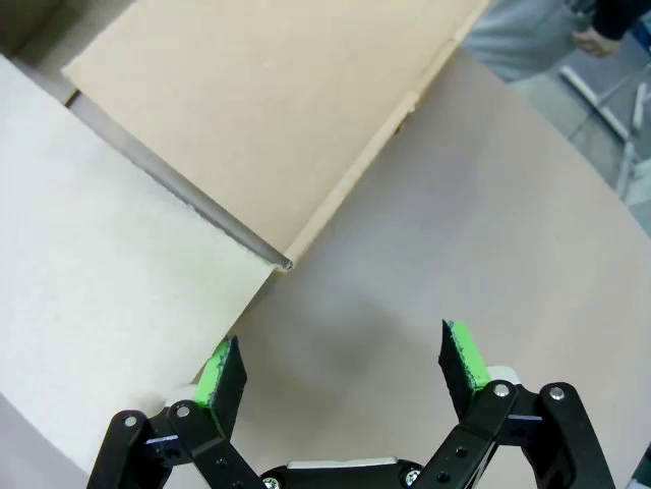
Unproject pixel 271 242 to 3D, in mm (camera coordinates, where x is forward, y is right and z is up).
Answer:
(140, -21, 3)

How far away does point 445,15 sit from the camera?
0.161 meters

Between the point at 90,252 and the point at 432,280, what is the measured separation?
218mm

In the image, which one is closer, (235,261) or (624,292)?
(235,261)

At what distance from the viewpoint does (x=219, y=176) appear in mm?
131

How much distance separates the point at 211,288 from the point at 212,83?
0.079 meters

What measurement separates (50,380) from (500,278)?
296 millimetres

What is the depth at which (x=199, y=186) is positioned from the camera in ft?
0.424

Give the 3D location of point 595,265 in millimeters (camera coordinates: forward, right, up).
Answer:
(280, 250, -13)

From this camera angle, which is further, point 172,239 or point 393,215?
point 393,215

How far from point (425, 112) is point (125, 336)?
0.848 feet

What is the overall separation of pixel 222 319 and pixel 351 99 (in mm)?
103

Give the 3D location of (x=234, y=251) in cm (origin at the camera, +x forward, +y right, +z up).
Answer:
(14.0, -3.5, 0.0)

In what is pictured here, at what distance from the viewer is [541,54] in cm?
63.9

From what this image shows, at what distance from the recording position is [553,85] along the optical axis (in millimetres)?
1258

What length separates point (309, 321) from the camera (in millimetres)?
248

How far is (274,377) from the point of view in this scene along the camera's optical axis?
24.1 centimetres

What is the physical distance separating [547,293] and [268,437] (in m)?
0.248

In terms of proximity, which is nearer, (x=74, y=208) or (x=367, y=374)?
(x=74, y=208)

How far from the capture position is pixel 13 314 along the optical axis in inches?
4.89

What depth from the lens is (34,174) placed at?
135mm
